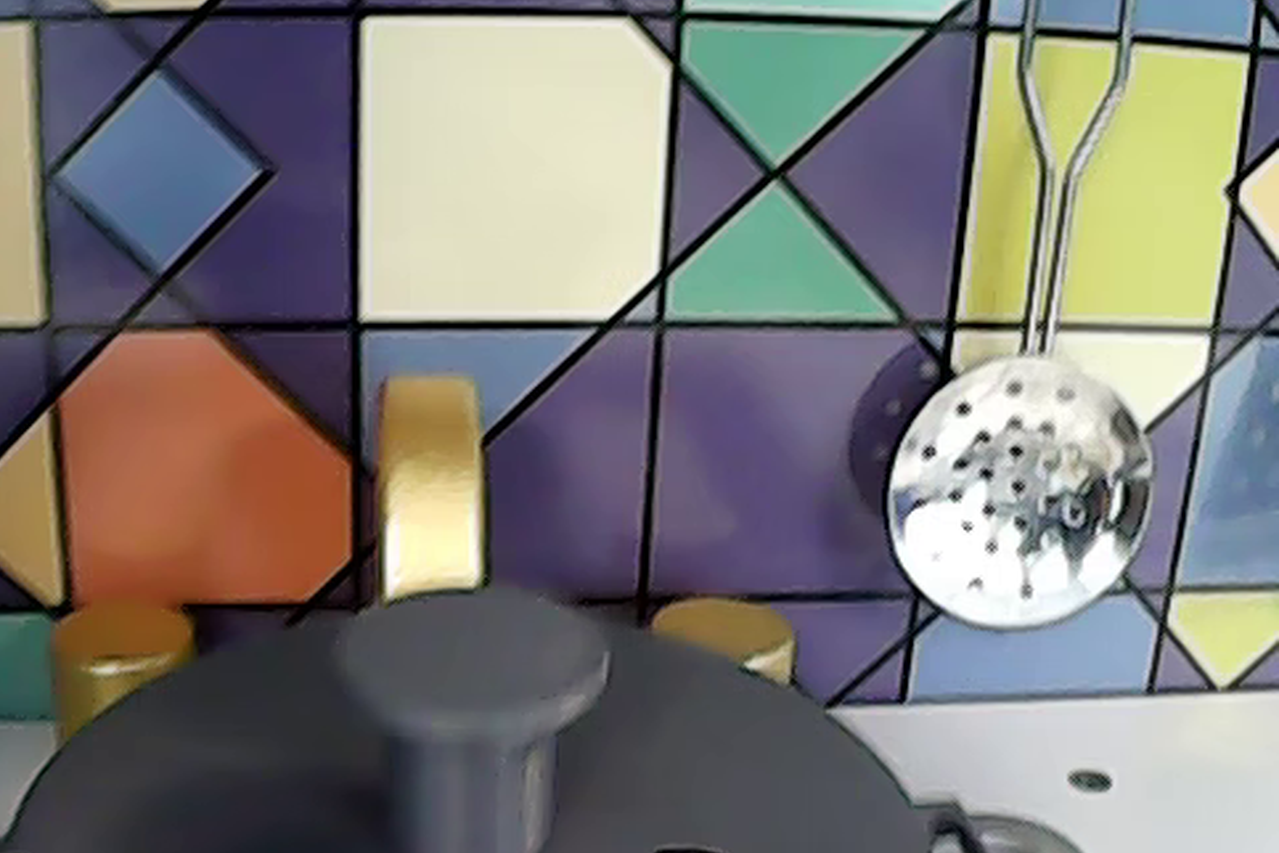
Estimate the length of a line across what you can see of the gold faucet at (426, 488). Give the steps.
Real size ≈ 1.7 cm
Edge pixels: (374, 488), (483, 488)
Size in pixels = 483 - 374 = 109 px
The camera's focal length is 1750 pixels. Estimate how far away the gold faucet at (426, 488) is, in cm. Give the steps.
Depth = focal length * real size / size in pixels = 1750 * 1.7 / 109 = 27.3 cm
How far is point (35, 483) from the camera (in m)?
0.35
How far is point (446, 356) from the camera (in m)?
0.34
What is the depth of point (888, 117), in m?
0.33
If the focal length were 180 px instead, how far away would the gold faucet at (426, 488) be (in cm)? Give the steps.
Depth = focal length * real size / size in pixels = 180 * 1.7 / 109 = 2.8 cm
